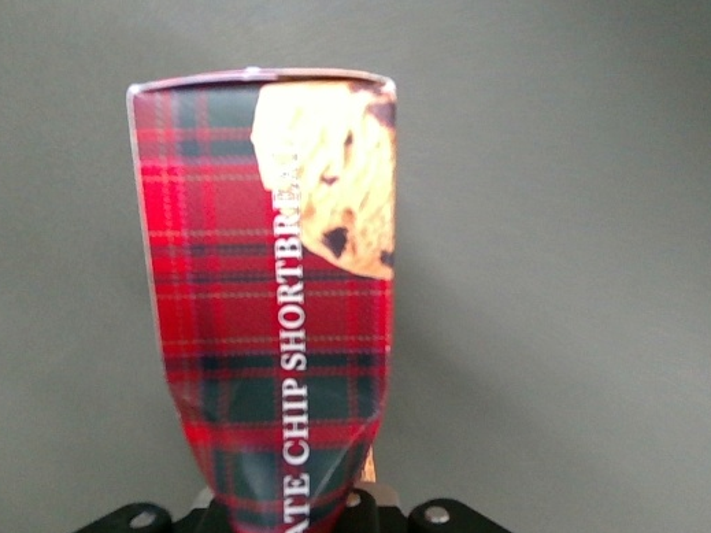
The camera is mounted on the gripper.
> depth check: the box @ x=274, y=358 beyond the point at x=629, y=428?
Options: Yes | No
No
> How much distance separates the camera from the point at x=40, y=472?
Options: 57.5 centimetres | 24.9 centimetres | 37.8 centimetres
24.9 centimetres
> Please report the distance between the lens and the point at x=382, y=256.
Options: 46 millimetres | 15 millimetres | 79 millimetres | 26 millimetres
79 millimetres
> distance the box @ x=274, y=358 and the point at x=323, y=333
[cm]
0.8 centimetres
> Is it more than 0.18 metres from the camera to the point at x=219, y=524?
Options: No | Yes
No
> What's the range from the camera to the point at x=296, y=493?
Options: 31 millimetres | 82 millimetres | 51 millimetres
82 millimetres
